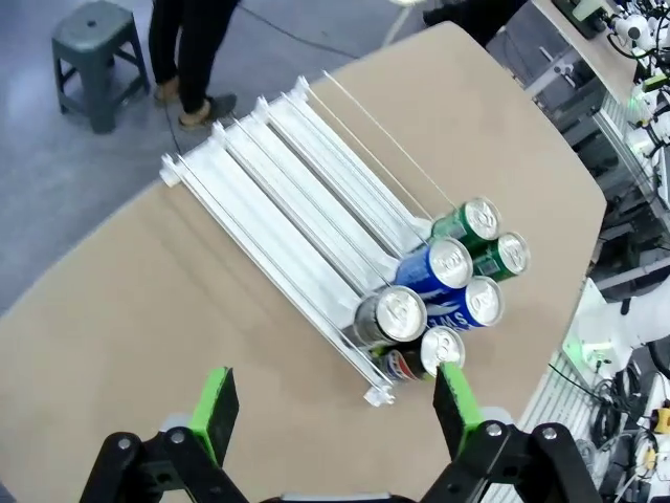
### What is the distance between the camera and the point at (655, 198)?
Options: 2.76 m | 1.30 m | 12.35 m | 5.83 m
1.30 m

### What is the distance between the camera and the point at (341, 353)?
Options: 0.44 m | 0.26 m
0.44 m

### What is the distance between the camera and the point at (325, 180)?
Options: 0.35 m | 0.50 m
0.50 m

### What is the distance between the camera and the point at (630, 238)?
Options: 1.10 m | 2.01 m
2.01 m

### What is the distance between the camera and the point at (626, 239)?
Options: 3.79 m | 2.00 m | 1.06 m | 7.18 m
2.00 m

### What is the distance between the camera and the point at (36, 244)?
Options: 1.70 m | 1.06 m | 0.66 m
1.06 m

